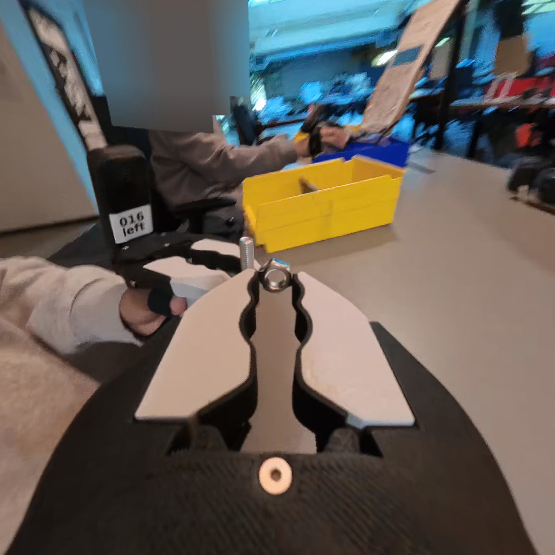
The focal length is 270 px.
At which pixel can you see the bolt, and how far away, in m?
[245, 251], 0.181 m

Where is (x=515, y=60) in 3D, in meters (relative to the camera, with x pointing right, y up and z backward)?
(1.682, 1.521, -1.974)

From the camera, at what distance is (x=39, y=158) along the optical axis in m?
3.239

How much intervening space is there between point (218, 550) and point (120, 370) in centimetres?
33.2

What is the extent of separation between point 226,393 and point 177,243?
0.209m

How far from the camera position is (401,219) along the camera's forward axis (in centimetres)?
58.0

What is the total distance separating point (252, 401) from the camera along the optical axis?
76 millimetres

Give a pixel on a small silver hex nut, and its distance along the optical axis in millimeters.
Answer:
(274,278), 141 millimeters

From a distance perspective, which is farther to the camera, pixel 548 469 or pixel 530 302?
pixel 530 302

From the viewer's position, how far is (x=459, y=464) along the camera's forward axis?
5.5 centimetres

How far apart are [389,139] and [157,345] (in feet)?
3.597

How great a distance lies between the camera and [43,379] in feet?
0.782

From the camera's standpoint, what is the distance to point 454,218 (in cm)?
54.7

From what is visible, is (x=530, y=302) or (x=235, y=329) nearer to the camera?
(x=235, y=329)

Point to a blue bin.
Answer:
[373,151]

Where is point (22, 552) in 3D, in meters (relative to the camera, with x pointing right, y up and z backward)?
(-0.041, -0.045, -0.042)

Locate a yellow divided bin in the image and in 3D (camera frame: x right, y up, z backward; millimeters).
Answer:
[324,200], at (87, 138, -499)

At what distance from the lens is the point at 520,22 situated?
1863mm

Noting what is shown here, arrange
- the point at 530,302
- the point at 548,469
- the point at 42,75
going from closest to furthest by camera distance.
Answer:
the point at 548,469 → the point at 530,302 → the point at 42,75

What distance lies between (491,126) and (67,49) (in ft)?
11.410

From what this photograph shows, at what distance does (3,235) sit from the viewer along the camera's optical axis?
11.666 ft
